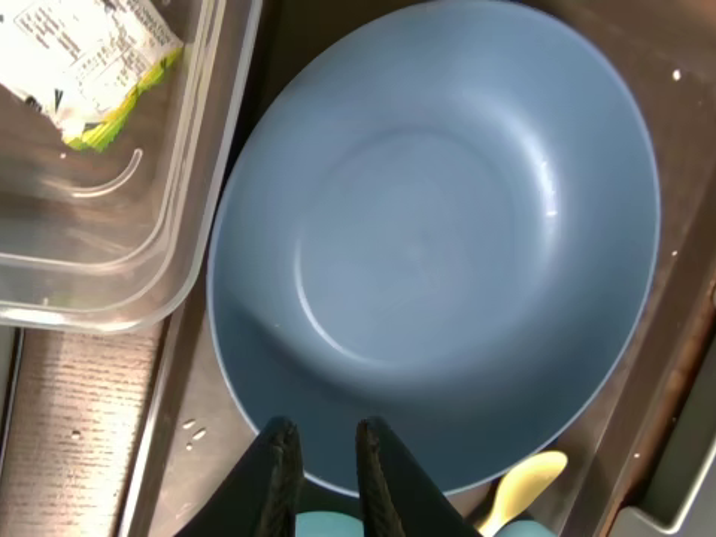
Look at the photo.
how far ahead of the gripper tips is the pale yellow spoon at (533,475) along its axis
13.4 cm
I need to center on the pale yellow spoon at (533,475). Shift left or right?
Right
